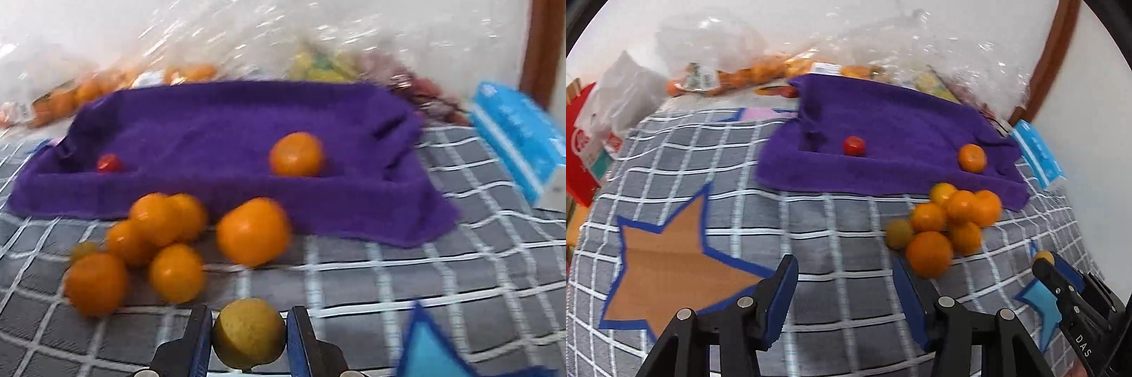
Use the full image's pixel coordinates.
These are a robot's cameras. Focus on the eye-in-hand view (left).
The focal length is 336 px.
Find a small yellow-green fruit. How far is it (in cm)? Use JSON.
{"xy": [248, 332], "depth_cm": 11.1}
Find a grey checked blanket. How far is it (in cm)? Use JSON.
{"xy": [487, 269], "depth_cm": 18.1}
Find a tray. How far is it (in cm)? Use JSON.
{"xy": [220, 121], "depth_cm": 36.1}
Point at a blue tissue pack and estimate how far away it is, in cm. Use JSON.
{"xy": [530, 148], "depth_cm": 22.3}
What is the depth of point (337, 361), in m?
0.087
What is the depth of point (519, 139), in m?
0.238
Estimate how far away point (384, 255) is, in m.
0.210
